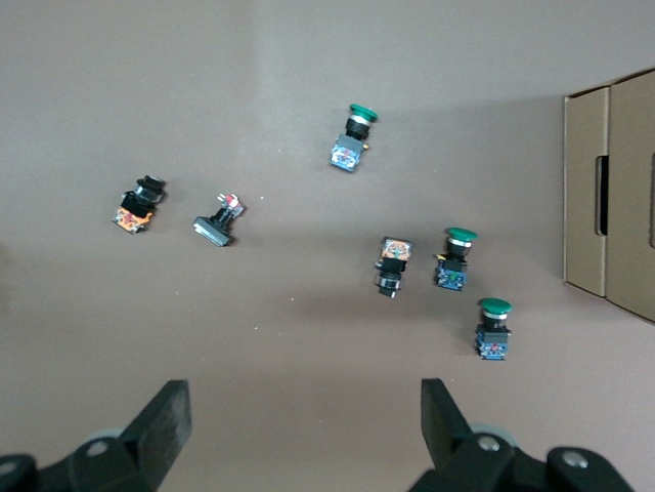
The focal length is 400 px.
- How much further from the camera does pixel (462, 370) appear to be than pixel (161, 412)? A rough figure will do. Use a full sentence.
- The extra depth of pixel (462, 370) over pixel (161, 412) is 44 cm.
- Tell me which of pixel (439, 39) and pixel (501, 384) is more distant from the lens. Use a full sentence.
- Given pixel (439, 39) and pixel (501, 384), the farther one from the lens is pixel (501, 384).
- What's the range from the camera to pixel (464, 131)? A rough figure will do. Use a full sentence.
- Measured from the camera, pixel (464, 131) is 51 cm away.
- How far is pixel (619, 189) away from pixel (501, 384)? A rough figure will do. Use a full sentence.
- The real-world distance between pixel (619, 189) and pixel (501, 384) is approximately 31 cm.
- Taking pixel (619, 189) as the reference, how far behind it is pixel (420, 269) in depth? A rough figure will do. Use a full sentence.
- Relative to the camera, pixel (420, 269) is deeper than pixel (619, 189) by 13 cm.
